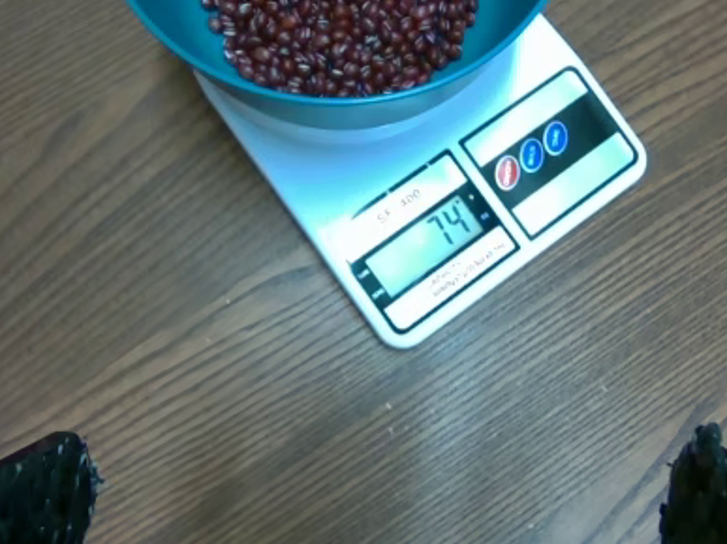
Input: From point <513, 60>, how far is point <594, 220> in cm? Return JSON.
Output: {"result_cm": 8.5}
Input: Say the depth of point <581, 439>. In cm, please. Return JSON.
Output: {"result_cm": 27.1}
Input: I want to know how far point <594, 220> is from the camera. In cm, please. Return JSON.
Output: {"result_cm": 28.8}
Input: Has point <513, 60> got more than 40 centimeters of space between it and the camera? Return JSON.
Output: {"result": false}
